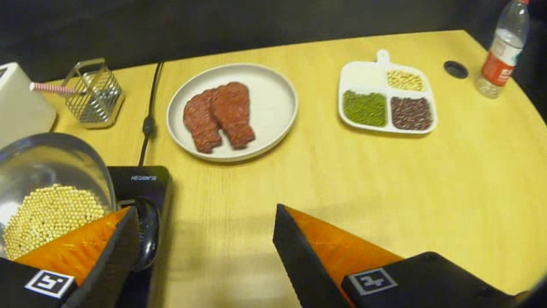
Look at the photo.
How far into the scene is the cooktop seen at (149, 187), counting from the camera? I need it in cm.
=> around 30.9cm
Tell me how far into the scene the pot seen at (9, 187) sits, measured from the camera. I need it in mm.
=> around 246mm
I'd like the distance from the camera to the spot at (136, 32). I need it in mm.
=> around 473mm
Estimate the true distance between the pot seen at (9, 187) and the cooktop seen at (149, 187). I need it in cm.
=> around 20.4cm
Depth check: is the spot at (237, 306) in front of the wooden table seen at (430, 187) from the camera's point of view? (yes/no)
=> yes
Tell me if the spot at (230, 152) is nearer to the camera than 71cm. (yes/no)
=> yes
